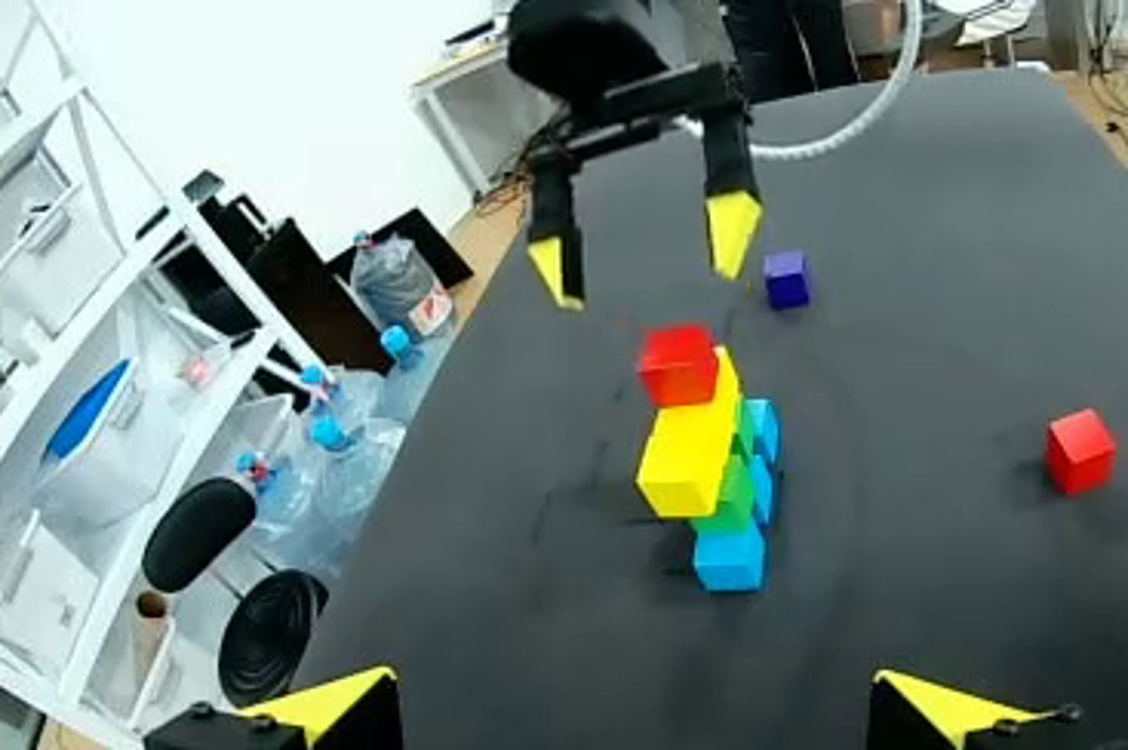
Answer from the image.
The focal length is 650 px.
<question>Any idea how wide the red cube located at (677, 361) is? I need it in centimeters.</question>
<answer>About 3.8cm</answer>
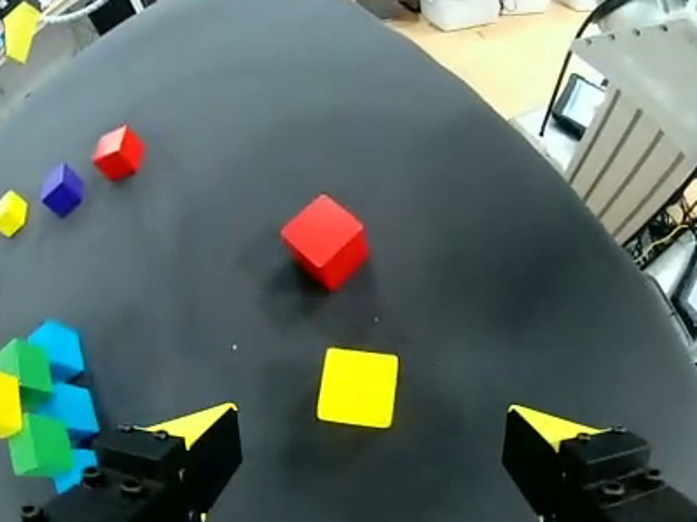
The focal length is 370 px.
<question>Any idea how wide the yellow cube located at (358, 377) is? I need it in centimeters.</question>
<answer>About 2.9cm</answer>
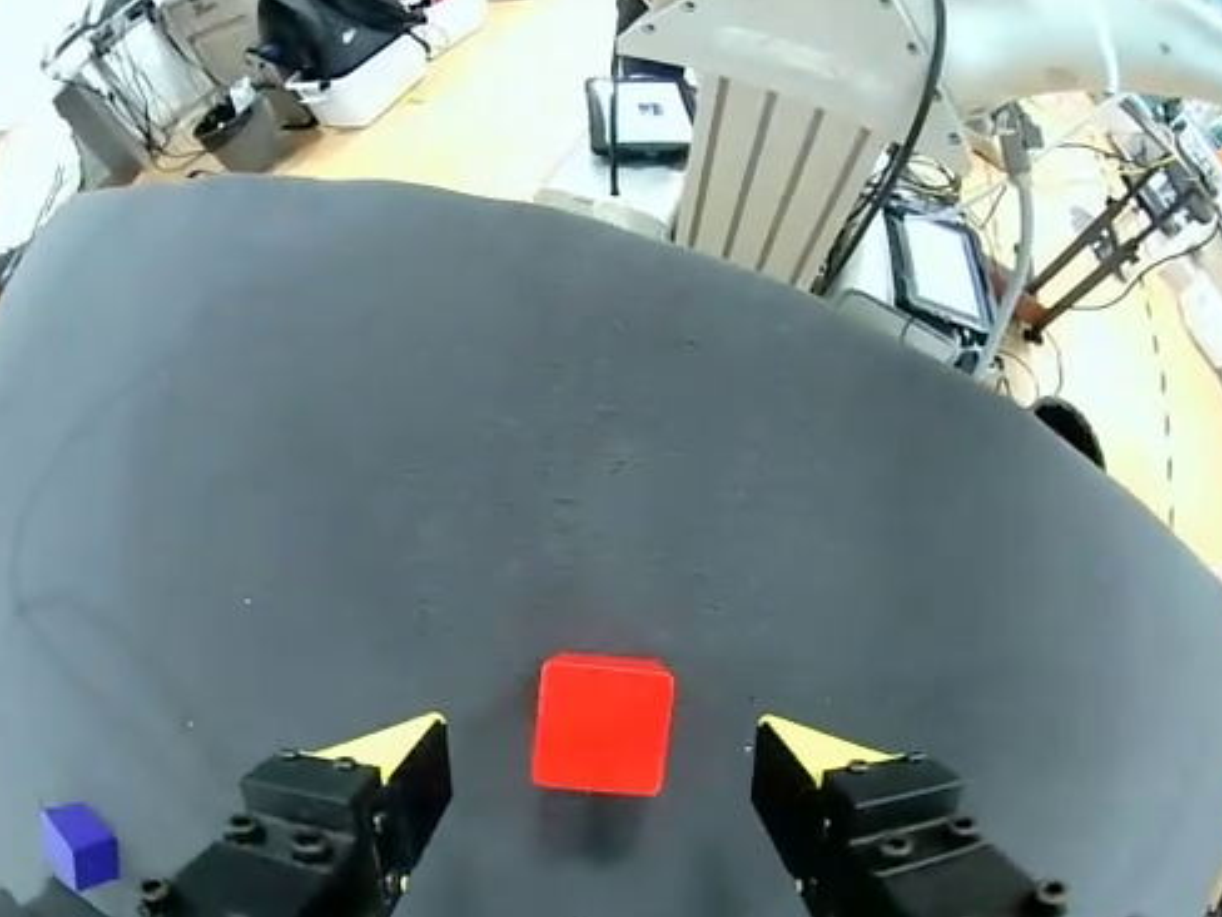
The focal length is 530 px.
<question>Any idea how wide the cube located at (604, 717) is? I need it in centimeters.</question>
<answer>About 3.0cm</answer>
